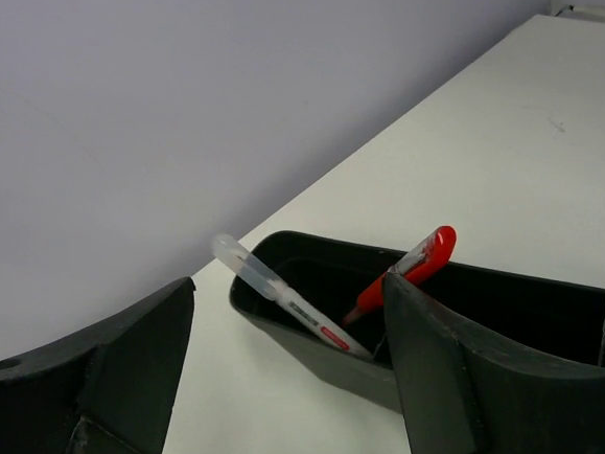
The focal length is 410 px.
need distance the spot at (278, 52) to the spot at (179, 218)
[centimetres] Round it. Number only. 16
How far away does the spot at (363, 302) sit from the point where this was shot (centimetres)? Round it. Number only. 19
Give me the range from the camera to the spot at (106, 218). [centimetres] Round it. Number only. 34
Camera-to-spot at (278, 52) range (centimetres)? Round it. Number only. 34
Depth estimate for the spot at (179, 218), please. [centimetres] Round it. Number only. 37
